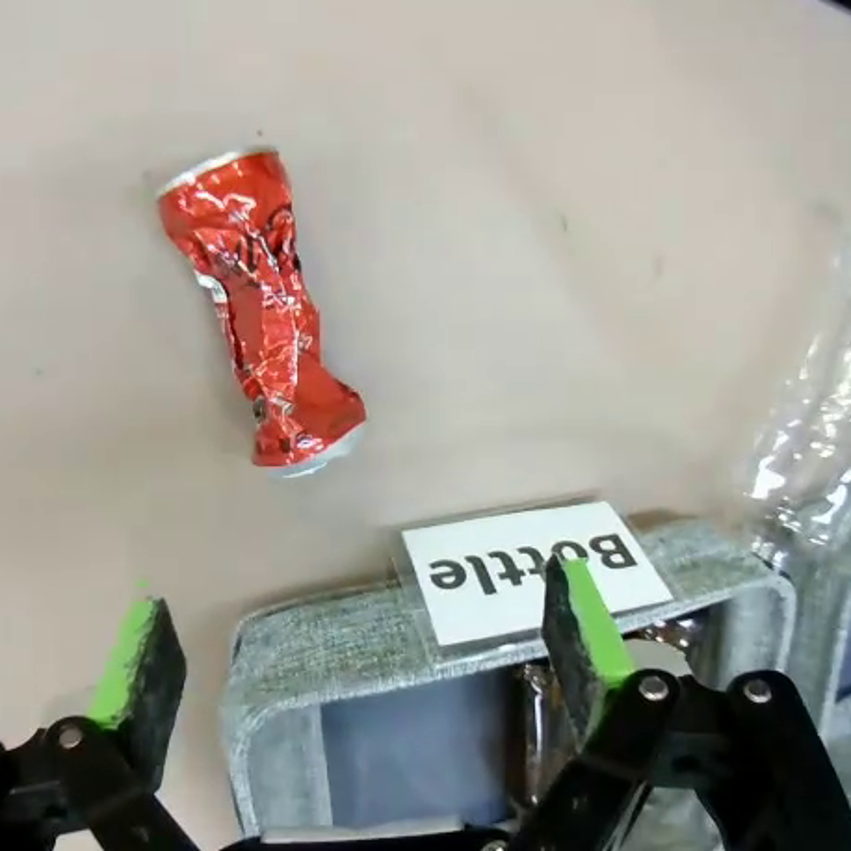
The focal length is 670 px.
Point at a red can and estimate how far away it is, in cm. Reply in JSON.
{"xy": [264, 314], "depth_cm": 24.4}
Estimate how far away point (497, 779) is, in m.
0.36
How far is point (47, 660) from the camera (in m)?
0.31
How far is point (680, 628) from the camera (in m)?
0.34
